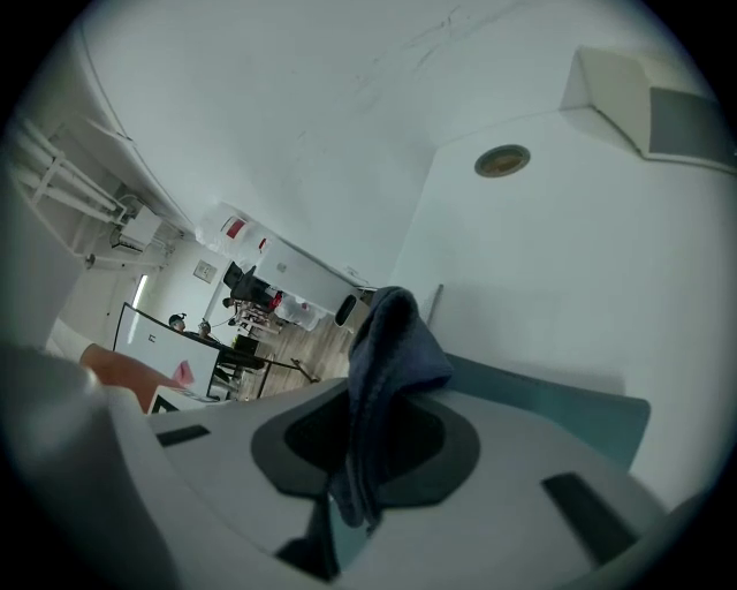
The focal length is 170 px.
From where the camera stands, is the spot at pixel (347, 343) or the spot at pixel (299, 145) closer?
(a) the spot at pixel (347, 343)
(b) the spot at pixel (299, 145)
=> b
What depth would a depth sensor at the camera report for the spot at pixel (447, 318)?
(a) 12 cm
(b) 6 cm
=> a
Of the spot at pixel (403, 168) and the spot at pixel (226, 186), which has the smaller depth?
(a) the spot at pixel (403, 168)
(b) the spot at pixel (226, 186)
=> a
Can you estimate how far the spot at pixel (226, 186) is from the spot at pixel (347, 343)?
(a) 94 cm
(b) 185 cm
(c) 132 cm
=> c
